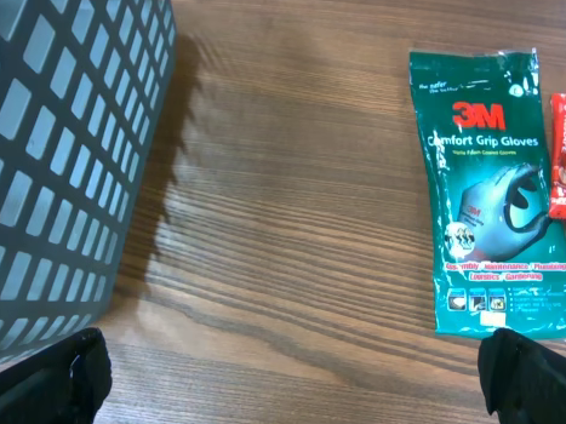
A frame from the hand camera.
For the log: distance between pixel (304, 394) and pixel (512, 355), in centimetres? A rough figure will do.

29 cm

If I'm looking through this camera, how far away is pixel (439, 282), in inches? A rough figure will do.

14 in

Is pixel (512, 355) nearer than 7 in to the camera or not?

yep

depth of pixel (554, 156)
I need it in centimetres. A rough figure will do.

38 cm

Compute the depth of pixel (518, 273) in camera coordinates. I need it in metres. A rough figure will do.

0.34 m

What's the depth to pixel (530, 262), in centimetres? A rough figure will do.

35 cm

